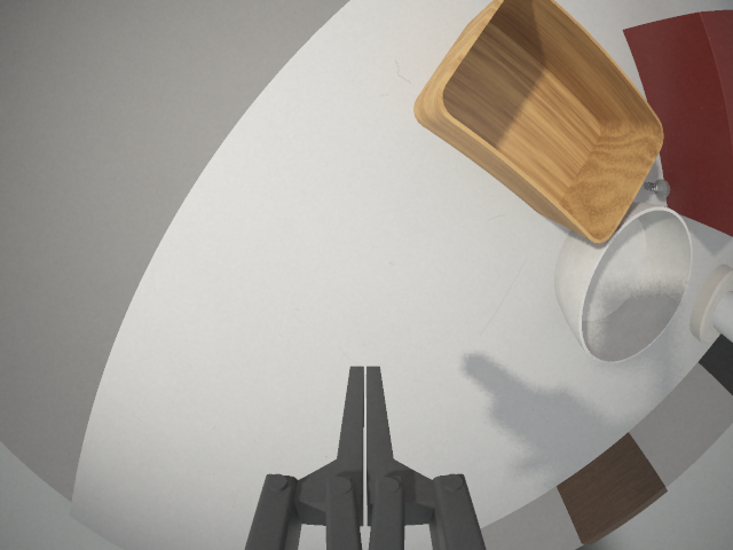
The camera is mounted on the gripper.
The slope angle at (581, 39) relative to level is 89°.
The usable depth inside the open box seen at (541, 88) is 2.2 inches.
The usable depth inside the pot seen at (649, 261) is 1.7 inches.
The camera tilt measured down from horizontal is 67°.
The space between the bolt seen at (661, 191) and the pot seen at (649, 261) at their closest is 0.6 inches.
